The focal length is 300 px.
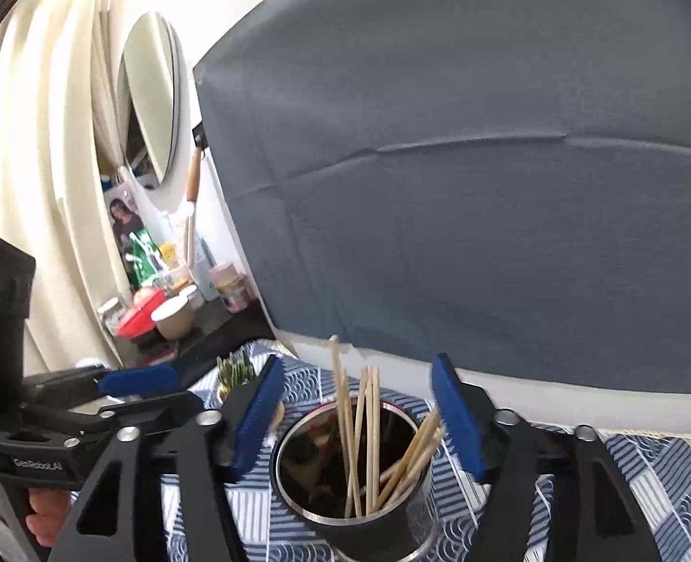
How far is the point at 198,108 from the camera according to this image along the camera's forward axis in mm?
486

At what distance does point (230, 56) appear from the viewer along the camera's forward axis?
36.9 centimetres

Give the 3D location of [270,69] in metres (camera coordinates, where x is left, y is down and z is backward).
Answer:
(0.111, -0.310, -0.340)

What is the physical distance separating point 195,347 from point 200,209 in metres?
0.33

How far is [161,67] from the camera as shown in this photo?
0.66 m

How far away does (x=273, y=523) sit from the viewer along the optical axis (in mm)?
244

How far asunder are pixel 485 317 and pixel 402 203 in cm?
17.2

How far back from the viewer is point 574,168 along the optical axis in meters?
0.20

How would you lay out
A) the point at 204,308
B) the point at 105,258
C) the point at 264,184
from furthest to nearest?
1. the point at 105,258
2. the point at 204,308
3. the point at 264,184

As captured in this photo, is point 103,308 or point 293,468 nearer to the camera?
point 293,468

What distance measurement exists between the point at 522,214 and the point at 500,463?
0.26 metres

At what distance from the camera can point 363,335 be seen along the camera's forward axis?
0.49 metres

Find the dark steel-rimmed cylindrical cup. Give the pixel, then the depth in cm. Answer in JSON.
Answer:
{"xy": [364, 539], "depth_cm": 13.0}

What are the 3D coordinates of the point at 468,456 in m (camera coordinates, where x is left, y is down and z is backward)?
(-0.036, 0.053, -0.071)

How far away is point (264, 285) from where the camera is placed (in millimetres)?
612

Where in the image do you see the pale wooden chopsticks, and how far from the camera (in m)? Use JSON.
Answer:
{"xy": [363, 441], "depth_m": 0.199}

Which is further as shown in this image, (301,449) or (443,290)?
(443,290)

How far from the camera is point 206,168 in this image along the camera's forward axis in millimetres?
554

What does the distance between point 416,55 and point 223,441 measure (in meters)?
0.34
